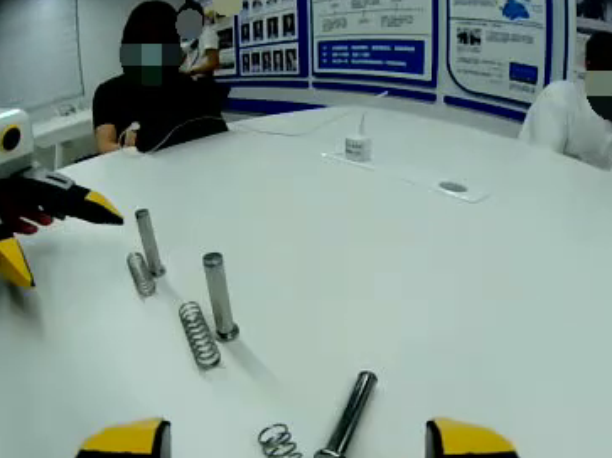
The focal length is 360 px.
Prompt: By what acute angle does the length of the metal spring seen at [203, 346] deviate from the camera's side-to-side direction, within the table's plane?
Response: about 61°

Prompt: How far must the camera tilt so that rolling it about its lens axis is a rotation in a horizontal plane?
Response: about 63°

